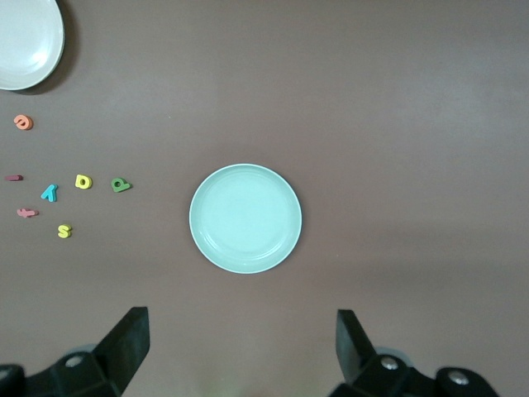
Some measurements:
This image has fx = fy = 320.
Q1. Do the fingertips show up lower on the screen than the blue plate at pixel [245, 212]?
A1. Yep.

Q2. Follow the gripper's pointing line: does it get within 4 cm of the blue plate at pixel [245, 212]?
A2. yep

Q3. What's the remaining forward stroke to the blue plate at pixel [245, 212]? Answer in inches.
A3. Roughly 16.6 in.

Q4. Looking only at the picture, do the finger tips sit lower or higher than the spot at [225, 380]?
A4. Higher.

